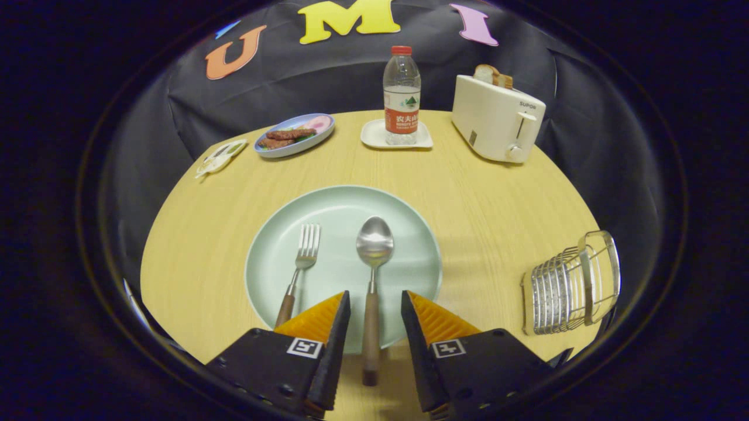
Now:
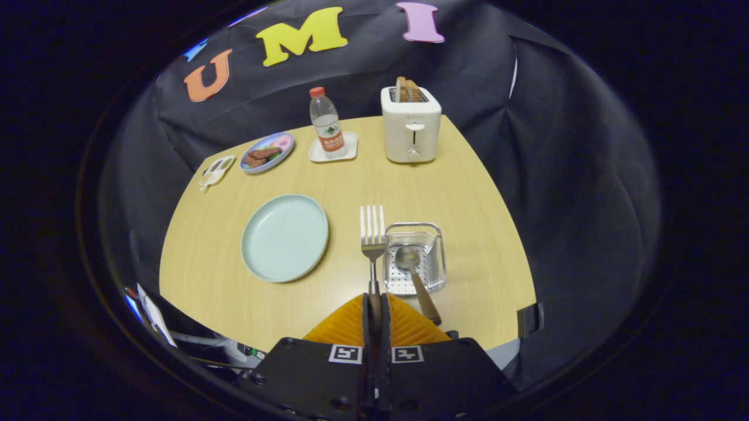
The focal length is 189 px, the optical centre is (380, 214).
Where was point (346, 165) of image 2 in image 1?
[421, 155]
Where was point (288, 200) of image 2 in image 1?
[341, 196]
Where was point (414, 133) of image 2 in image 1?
[521, 125]
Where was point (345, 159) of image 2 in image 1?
[419, 147]
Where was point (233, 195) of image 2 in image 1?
[238, 186]
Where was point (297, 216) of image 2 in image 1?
[360, 226]
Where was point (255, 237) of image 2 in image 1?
[271, 259]
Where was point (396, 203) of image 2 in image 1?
[510, 213]
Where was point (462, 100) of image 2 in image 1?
hidden
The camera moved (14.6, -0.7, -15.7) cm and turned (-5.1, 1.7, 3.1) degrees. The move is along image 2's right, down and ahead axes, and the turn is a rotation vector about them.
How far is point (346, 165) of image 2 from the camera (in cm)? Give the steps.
In image 1: (421, 155)
Lens distortion: too large to triangulate
Estimated depth ≈ 46.3 cm
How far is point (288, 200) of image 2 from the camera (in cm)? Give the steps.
In image 1: (341, 196)
Lens distortion: too large to triangulate
Estimated depth ≈ 38.4 cm
